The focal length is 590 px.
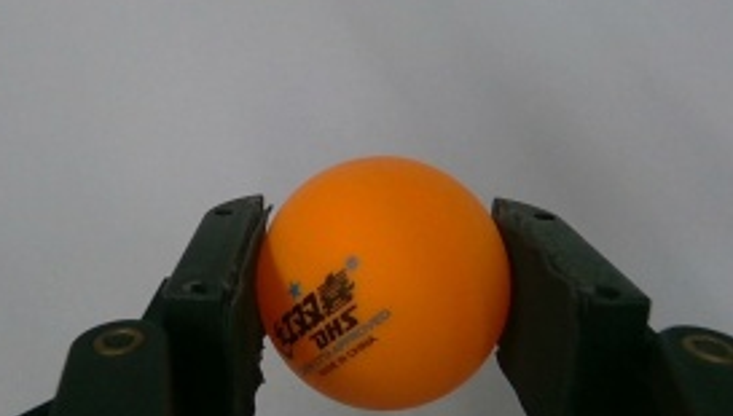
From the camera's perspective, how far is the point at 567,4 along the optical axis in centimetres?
20.0

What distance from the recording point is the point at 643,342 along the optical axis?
0.212 feet

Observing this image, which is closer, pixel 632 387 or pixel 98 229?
pixel 632 387

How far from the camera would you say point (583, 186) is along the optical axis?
0.18 m

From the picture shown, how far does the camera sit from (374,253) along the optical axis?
0.07 m

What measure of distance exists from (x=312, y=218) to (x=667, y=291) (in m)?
0.13

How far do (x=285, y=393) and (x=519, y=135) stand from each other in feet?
0.34

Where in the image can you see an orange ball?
[382,280]

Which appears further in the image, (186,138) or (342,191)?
(186,138)

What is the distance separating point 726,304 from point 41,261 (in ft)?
0.66

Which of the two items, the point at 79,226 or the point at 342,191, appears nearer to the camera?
the point at 342,191

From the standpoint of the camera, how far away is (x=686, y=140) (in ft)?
0.61

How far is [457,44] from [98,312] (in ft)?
0.47

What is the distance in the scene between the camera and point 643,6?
200mm

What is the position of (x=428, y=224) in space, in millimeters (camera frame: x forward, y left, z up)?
(72, -7, -2)

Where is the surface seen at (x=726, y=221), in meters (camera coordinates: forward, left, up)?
(0.177, -0.103, -0.004)

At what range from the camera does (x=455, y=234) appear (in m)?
0.07

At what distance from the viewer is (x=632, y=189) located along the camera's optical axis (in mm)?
180
